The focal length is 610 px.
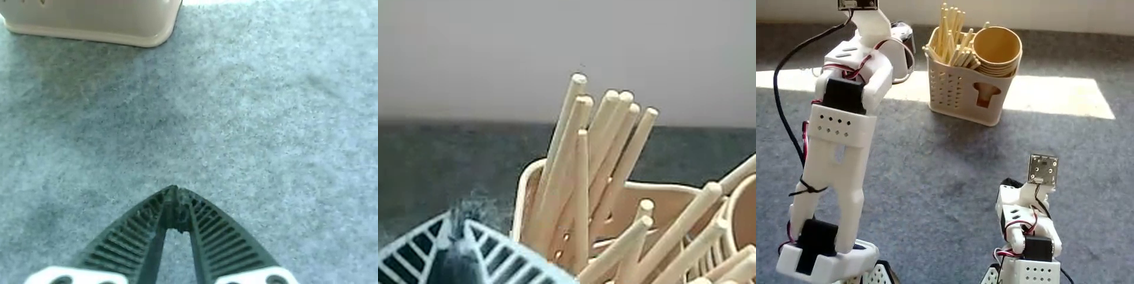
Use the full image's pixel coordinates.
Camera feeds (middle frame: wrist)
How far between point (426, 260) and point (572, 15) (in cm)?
31.1

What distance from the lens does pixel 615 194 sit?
10.16 inches

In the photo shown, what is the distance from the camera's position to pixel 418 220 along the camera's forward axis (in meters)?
0.401

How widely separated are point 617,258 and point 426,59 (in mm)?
243

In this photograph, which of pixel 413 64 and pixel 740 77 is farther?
pixel 740 77

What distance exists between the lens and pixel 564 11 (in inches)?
15.78

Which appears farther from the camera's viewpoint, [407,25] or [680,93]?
[680,93]

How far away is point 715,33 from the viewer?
0.444 m

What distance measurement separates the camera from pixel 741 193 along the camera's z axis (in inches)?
9.34

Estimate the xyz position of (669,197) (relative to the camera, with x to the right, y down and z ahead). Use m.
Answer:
(0.042, 0.023, 0.265)

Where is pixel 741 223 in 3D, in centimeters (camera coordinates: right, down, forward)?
(6.7, 3.1, 25.1)

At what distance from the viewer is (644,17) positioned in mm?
419

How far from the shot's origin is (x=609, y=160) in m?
0.244

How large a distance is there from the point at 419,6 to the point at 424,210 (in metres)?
0.135

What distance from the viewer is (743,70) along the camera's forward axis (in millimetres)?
481

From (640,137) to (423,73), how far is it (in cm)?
22.1

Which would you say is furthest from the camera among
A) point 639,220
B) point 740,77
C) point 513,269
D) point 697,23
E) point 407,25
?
point 740,77
